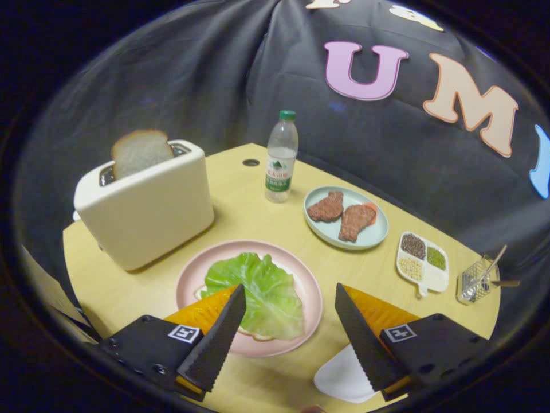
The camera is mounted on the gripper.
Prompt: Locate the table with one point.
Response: (247, 195)

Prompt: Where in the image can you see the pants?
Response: Pants not found

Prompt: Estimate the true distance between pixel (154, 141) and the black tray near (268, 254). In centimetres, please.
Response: Not found

